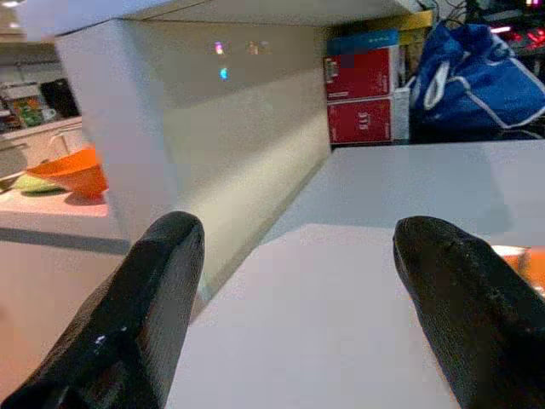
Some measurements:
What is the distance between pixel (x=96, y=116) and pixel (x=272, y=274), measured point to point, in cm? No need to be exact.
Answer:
Looks like 25 cm.
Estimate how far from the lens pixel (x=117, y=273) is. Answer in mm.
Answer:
Pixel (x=117, y=273) sits about 68 mm away.
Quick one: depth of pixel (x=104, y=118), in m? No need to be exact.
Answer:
Maybe 0.35 m.
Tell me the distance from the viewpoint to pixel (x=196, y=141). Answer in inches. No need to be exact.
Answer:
Approximately 16 in.
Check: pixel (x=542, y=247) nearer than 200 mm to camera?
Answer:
no
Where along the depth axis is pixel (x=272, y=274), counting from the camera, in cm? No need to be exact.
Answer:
39 cm or so.
